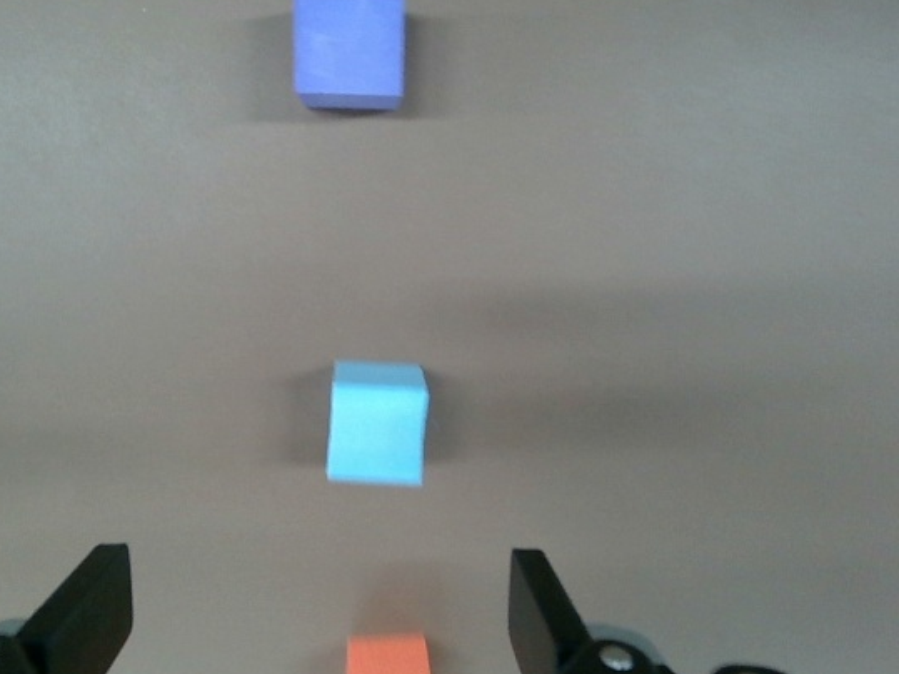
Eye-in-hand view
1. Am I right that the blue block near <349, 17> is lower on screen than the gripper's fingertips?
no
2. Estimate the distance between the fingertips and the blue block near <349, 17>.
29.6 centimetres
